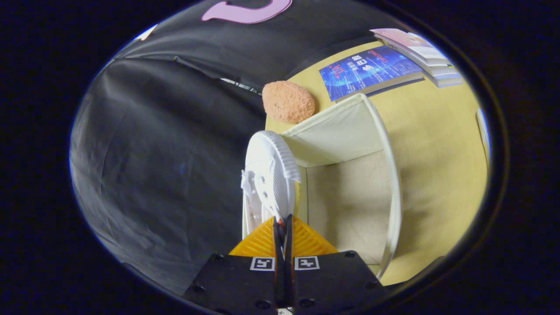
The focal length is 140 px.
Need depth of the blue book at (369, 72) from the camera. A rough figure will do. Say it as you would aloud.
twenty-two centimetres

Depth check: which is nearer the camera, the spot at pixel (301, 157) or the spot at pixel (230, 231)?
the spot at pixel (301, 157)

Quick one: the spot at pixel (362, 250) or the spot at pixel (339, 78), which is farther out from the camera?
the spot at pixel (339, 78)

